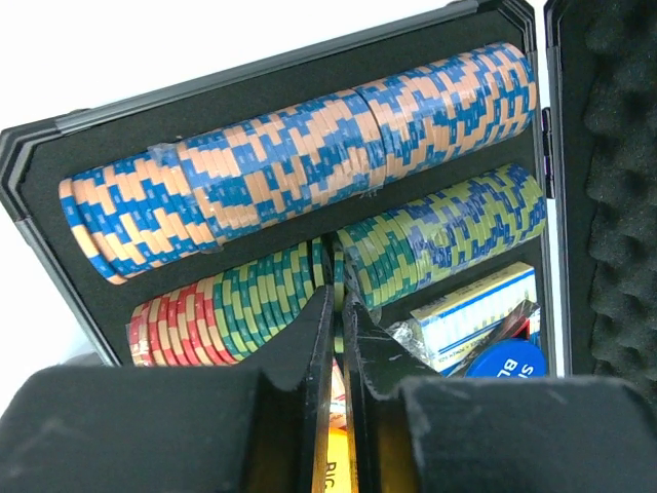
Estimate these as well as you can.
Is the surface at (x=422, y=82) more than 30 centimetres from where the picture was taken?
no
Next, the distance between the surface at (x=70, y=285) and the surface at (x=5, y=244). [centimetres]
4.7 centimetres
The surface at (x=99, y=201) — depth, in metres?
0.125 metres
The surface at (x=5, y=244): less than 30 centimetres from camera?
yes
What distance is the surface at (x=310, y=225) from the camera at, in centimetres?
16.2 centimetres
